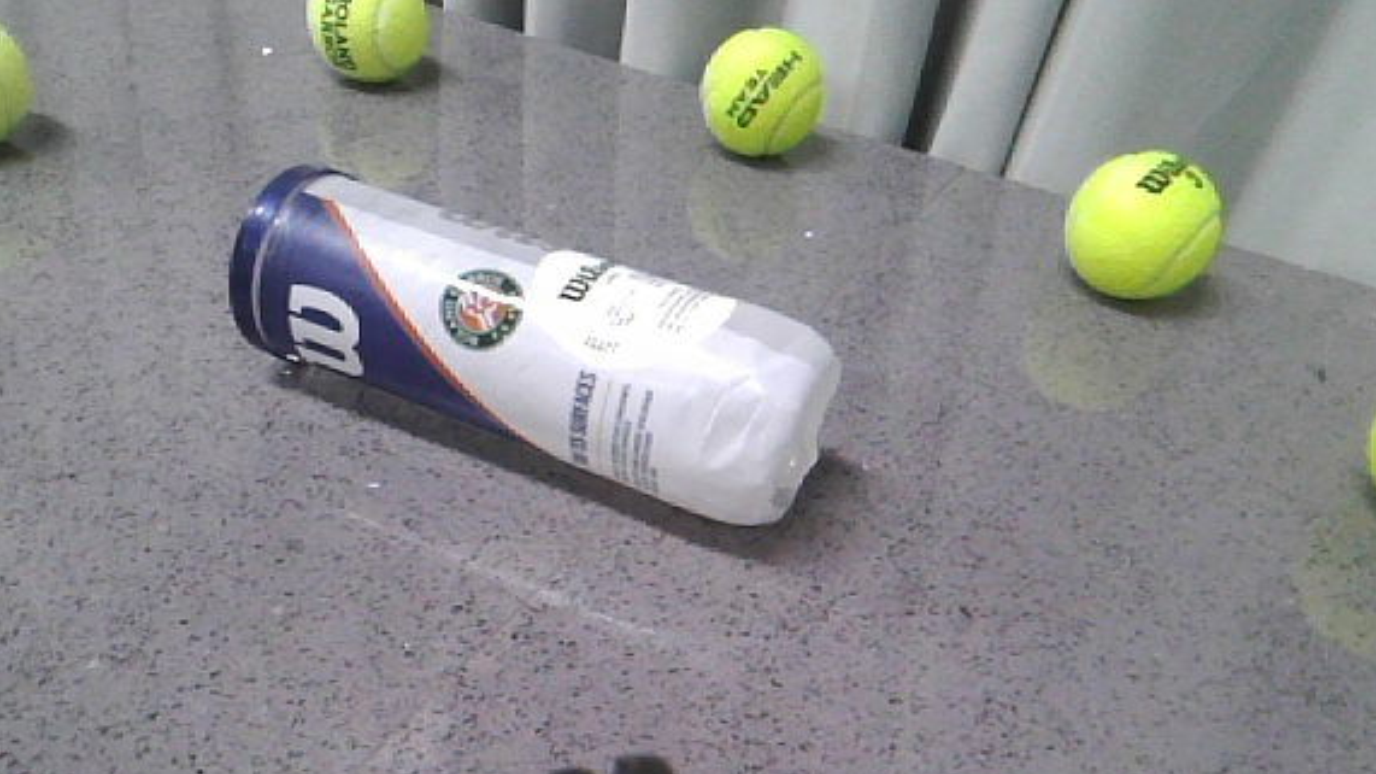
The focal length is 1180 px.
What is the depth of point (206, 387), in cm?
46.1
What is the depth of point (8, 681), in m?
0.35
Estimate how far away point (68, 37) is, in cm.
71.1
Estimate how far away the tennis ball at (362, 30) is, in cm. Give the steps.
True span ~ 6.6 cm
Edge pixels: (309, 30), (427, 30)
Apparent span = 427 - 309 = 118 px
Depth = focal length * true span / apparent span = 1180 * 6.6 / 118 = 66.0 cm
